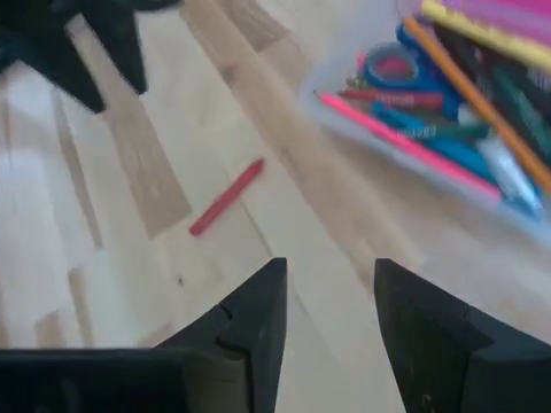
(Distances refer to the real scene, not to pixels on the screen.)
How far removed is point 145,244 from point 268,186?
0.400 feet

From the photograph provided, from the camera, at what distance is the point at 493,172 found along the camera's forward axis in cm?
23.5

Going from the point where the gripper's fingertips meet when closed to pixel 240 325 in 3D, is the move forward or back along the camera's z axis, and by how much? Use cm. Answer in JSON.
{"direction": "back", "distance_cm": 4.2}

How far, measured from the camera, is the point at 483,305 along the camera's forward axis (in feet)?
0.726

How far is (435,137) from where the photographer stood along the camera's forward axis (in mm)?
254

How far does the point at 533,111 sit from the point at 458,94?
4.8 centimetres

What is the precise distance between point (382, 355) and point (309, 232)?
0.100 metres

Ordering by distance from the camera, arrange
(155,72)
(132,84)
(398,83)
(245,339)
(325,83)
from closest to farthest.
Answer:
1. (245,339)
2. (132,84)
3. (398,83)
4. (325,83)
5. (155,72)

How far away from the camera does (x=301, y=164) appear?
30.9 cm

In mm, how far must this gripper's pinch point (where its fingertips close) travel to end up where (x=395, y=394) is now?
158

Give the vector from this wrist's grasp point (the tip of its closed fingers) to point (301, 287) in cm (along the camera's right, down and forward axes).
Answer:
(0.2, 3.9, 16.0)

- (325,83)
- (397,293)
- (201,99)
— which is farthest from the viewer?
(201,99)

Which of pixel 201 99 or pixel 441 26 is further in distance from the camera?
pixel 201 99

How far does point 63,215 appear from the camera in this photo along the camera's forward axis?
0.389 metres

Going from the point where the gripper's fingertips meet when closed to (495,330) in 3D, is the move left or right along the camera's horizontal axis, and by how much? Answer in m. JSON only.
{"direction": "right", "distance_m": 0.021}

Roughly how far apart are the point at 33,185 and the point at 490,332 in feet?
1.562

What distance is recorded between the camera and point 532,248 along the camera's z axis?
223mm

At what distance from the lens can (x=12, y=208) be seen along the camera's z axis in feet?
1.389

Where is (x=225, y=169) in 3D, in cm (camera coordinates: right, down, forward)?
(-4.4, -3.3, 33.6)

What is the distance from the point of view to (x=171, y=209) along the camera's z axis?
34.0 cm

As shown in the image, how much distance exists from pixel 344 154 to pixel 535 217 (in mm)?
139

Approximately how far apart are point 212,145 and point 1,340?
0.863ft

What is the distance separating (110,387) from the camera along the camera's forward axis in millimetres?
37

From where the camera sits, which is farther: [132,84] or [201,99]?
[201,99]

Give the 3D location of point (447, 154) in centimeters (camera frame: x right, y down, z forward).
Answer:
(11.8, -3.6, 25.1)

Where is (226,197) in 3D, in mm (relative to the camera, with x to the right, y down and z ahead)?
(-41, -7, 323)

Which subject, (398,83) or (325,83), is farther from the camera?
(325,83)
